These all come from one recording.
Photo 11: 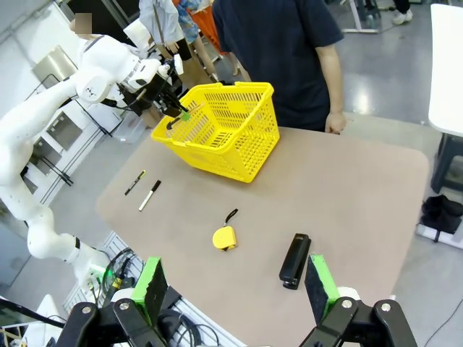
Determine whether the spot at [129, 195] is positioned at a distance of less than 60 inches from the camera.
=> Yes.
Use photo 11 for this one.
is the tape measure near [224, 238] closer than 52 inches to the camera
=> Yes.
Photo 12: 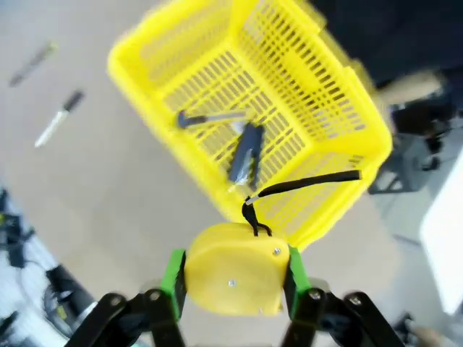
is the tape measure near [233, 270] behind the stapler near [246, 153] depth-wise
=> No.
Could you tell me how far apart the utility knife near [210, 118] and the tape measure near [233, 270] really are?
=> 15.0 inches.
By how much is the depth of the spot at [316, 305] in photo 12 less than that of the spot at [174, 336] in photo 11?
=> 24.3 inches.
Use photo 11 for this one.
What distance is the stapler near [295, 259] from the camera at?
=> 20.1 inches.
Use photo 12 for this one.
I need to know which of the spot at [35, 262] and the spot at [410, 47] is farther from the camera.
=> The spot at [35, 262].
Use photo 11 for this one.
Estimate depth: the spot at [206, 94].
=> 34.3 inches.
